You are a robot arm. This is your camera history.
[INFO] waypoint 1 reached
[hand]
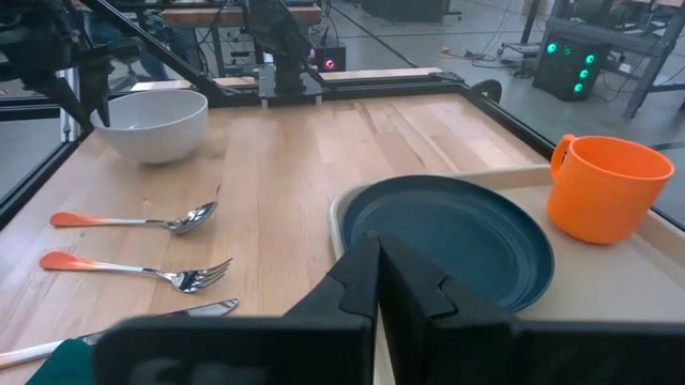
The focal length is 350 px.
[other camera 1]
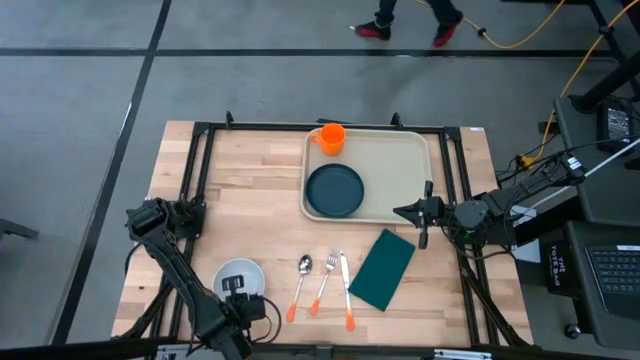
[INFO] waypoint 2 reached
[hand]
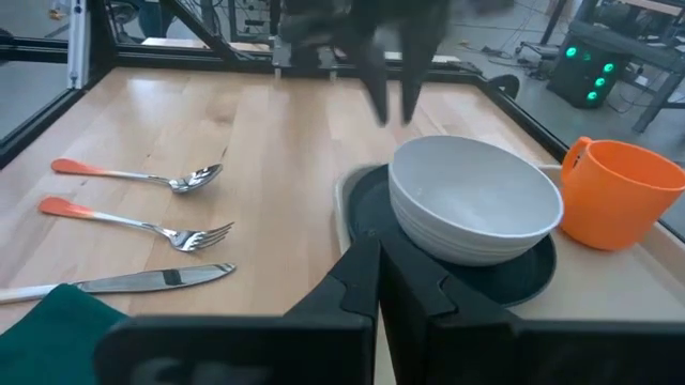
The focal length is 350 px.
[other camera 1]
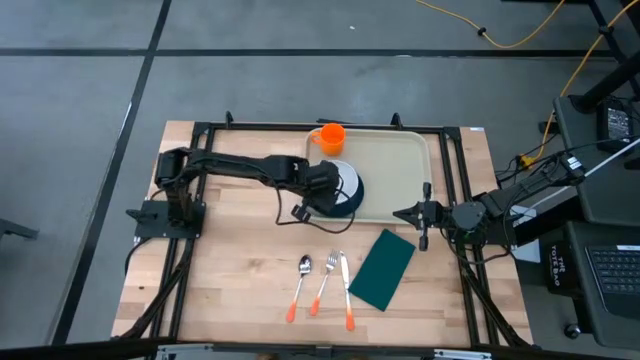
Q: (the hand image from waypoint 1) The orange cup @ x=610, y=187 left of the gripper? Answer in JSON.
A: {"answer": false}
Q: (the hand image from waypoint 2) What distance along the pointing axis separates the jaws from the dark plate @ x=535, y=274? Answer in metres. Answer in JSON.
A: {"answer_m": 0.159}
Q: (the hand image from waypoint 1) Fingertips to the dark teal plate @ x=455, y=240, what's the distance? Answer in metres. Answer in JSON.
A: {"answer_m": 0.269}
